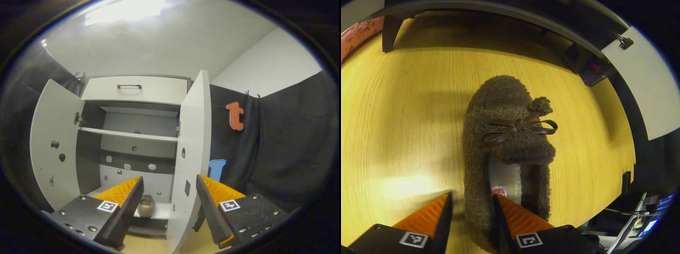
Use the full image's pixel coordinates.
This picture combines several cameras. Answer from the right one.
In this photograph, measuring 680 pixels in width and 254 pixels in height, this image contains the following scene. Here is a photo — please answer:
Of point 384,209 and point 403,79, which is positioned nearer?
point 384,209

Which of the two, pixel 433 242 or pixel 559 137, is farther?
pixel 559 137

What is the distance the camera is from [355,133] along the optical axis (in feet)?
0.366

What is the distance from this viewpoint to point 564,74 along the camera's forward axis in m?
0.325

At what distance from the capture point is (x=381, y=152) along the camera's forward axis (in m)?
0.124

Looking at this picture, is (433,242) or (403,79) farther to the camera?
(403,79)

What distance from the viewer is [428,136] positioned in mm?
158

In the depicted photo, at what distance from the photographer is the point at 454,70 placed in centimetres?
20.9

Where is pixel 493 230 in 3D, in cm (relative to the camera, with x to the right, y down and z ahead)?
(-0.8, 10.1, 9.3)

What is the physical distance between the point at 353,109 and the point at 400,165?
0.457 feet

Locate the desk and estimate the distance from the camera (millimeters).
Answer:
(365, 134), 120 millimeters

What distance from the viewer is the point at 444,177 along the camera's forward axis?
0.148 meters

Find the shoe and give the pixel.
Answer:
(507, 156)

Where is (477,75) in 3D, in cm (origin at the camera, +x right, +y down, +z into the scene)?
(-5.0, -9.7, 22.1)

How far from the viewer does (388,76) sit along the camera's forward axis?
161mm

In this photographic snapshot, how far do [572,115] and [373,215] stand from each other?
1.260ft

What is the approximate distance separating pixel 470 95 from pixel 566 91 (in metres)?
0.210

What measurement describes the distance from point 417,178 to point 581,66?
455mm

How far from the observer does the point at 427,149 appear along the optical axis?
0.498 ft
